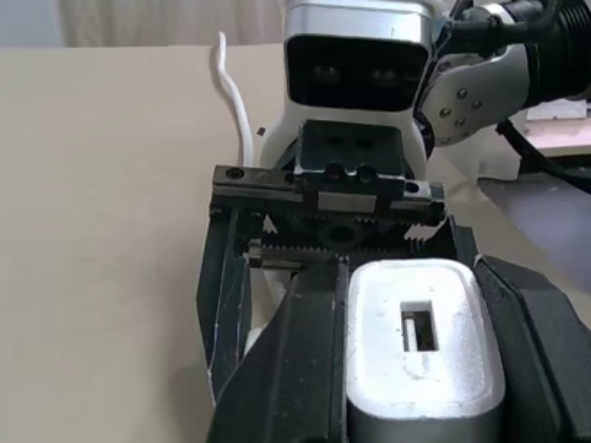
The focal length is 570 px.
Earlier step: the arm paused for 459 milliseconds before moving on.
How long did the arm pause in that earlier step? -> The arm paused for 459 milliseconds.
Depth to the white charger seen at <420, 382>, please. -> ~7.6 cm
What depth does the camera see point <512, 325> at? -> ~7.6 cm
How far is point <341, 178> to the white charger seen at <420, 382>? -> ~10.8 cm
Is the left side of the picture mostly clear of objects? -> Yes, mostly clear.
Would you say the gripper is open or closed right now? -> It is closed around an object, with a dark finger on each side of it.
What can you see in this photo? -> I can see a black gripper, a white and grey rounded block with a rectangular slot, silver and black robot parts, a white cord, a black cable and a beige tabletop.
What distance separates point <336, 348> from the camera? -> ~7.3 cm
